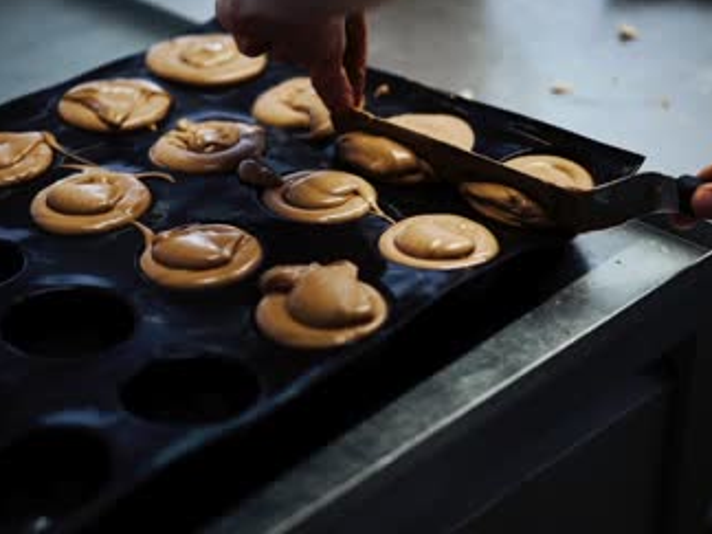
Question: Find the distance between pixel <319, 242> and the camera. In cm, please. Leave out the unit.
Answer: 105.5

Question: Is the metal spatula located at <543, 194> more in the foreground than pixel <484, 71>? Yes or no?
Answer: yes

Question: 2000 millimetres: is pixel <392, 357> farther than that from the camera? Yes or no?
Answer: no

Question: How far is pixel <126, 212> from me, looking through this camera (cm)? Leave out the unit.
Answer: 107.9

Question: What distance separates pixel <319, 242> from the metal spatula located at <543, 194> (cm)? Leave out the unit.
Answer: 12.8

